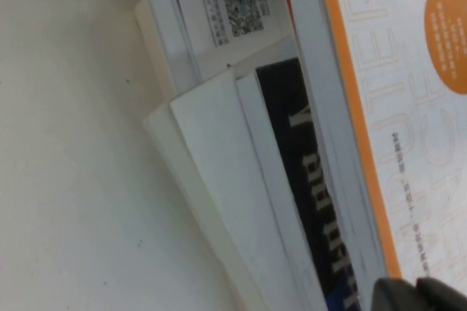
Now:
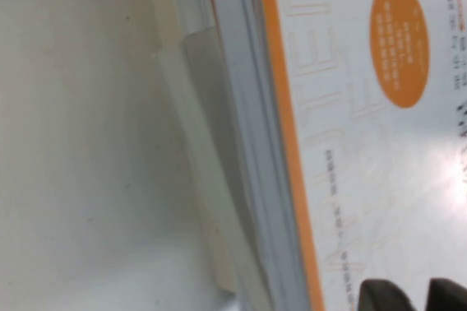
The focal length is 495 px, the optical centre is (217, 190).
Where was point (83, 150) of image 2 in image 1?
[94, 213]
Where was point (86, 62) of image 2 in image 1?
[90, 129]
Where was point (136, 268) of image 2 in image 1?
out of view
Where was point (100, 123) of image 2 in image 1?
[109, 185]
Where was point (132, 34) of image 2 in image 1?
[134, 94]
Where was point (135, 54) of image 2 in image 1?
[138, 114]
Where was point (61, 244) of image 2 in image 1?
[80, 307]
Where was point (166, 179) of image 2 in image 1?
[181, 230]
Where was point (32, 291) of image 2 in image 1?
out of view
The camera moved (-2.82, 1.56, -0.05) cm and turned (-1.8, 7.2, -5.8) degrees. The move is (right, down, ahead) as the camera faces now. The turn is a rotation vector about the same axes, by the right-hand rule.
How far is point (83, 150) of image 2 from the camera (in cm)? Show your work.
In image 1: (94, 213)
Lens distortion: small
Without the rotation = (94, 213) rotated by (1.8, -7.2, 5.8) degrees = (25, 182)
Parallax in x = 25 - 83 = -58 px
Pixels from centre = 25 - 217 = -192 px
Depth = (focal length * move right - pixels from centre * move ahead) / parallax = (495 * (-2.82) - (-192) * (-0.05)) / (-58) = (-1395.9 - 9.6) / (-58) = -1405.5 / (-58) = 24.2 cm
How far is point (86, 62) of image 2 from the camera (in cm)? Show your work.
In image 1: (90, 129)
Lens distortion: small
Without the rotation = (90, 129) rotated by (1.8, -7.2, 5.8) degrees = (28, 94)
Parallax in x = 28 - 86 = -58 px
Pixels from centre = 28 - 217 = -189 px
Depth = (focal length * move right - pixels from centre * move ahead) / parallax = (495 * (-2.82) - (-189) * (-0.05)) / (-58) = (-1395.9 - 9.45) / (-58) = -1405.35 / (-58) = 24.2 cm
